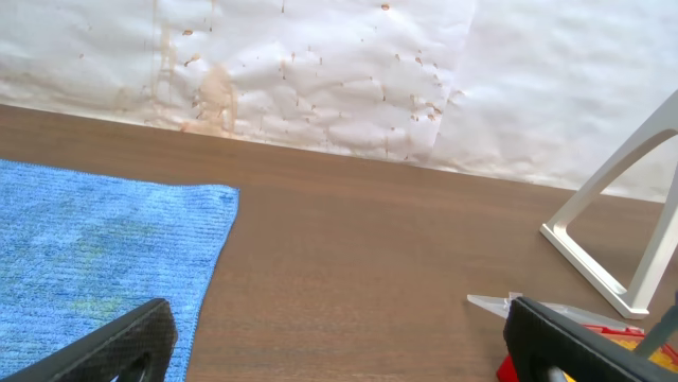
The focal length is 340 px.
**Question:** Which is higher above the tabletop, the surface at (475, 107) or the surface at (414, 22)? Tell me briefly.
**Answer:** The one that's higher is the surface at (414, 22).

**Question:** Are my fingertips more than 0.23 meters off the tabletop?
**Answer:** no

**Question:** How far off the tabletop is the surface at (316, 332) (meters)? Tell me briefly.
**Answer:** Relative to the tabletop, the height of the surface at (316, 332) is 0.000 meters.

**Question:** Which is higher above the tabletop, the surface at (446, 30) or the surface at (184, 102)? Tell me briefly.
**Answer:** Of the surface at (446, 30) and the surface at (184, 102), the surface at (446, 30) is higher.

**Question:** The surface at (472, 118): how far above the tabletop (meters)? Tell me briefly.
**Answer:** The surface at (472, 118) is 0.105 meters above the tabletop.

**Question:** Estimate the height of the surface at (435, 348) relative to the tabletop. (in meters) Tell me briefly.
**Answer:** Relative to the tabletop, the height of the surface at (435, 348) is 0.000 meters.

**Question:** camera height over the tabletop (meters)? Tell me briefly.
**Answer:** The lens's height over the tabletop is 0.247 meters.

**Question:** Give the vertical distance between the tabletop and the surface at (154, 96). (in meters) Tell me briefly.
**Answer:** The surface at (154, 96) is 0.051 meters above the tabletop.

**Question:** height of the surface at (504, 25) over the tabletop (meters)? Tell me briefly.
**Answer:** Measured up from the tabletop, the surface at (504, 25) is at 0.260 meters.

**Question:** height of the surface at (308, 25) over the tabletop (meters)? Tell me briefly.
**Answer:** The surface at (308, 25) is 0.201 meters above the tabletop.

